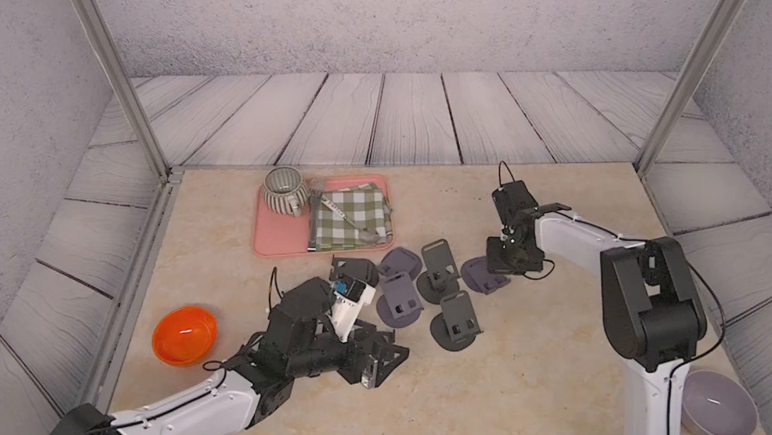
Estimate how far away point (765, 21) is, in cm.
88.0
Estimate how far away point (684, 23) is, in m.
0.995
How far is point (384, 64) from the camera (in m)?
1.070
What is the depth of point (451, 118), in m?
1.178
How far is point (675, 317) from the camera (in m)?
0.571
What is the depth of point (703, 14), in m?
0.979
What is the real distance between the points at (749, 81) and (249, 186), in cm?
103.5
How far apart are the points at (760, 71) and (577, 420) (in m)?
0.685
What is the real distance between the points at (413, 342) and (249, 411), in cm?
41.2
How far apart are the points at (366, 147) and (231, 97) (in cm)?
33.2
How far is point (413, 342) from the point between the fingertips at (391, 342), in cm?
14.1
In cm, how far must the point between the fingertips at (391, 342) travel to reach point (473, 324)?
17.9
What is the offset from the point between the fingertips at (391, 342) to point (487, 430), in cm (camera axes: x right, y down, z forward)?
15.9, 15.3, 2.5
